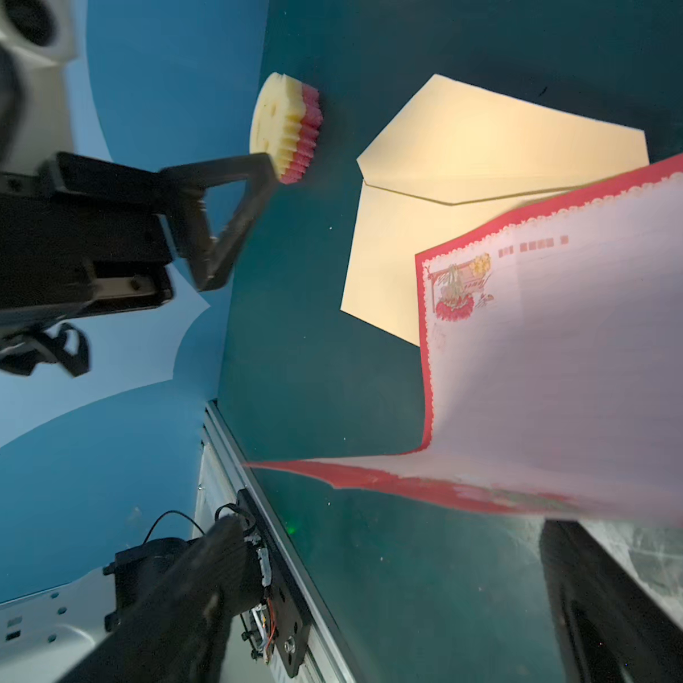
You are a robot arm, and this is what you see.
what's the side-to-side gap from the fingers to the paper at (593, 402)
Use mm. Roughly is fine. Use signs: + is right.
98
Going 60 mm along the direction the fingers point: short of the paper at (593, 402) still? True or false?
True
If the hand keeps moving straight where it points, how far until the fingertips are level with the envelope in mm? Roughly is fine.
191
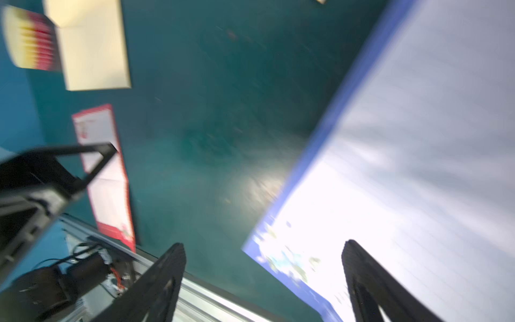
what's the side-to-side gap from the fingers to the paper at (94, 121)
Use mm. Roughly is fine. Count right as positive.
-292
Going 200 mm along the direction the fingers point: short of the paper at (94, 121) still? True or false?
True
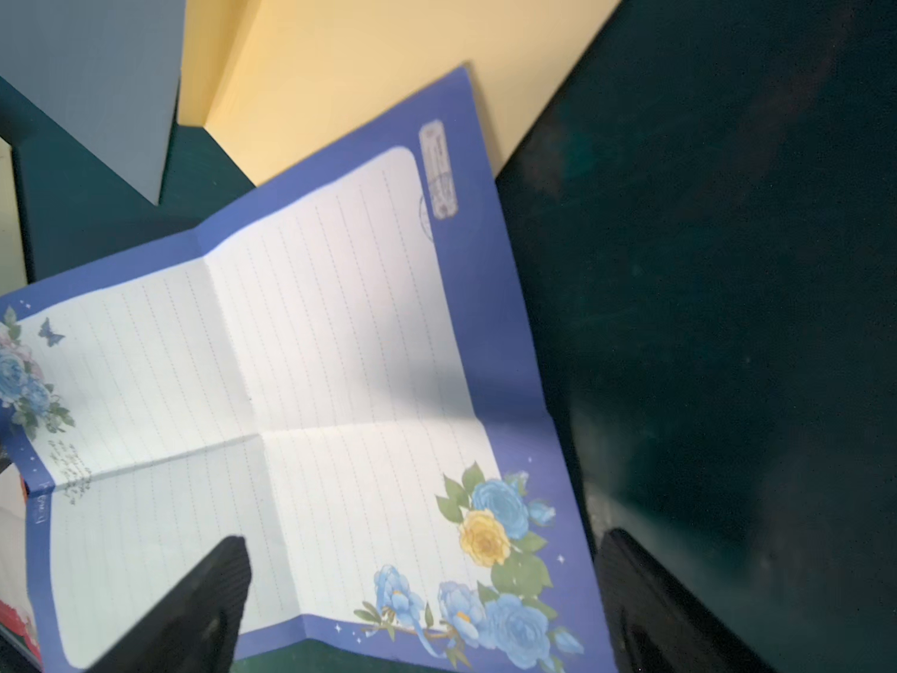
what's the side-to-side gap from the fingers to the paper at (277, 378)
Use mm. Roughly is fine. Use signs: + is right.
-55
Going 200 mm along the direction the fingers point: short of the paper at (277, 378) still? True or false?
False
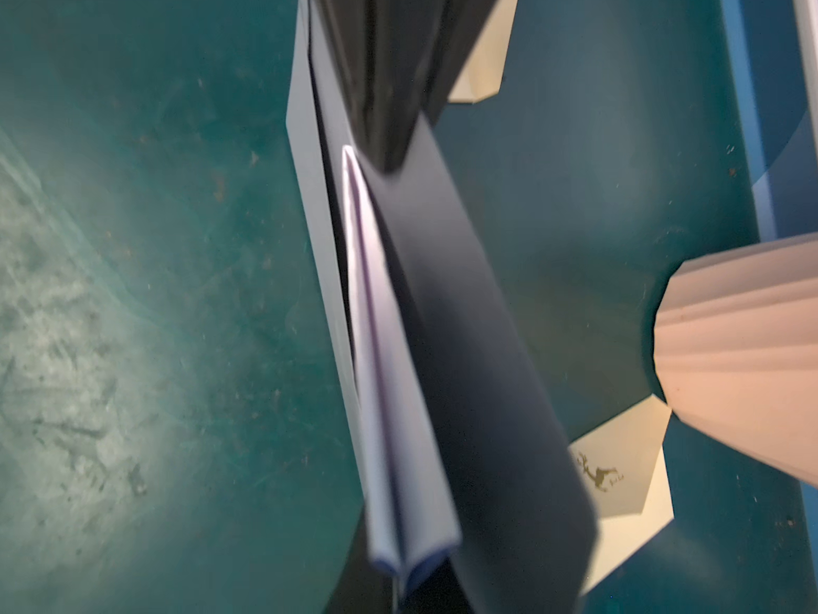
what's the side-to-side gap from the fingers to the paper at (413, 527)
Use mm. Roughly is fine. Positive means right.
5
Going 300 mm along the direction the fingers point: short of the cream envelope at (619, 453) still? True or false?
False
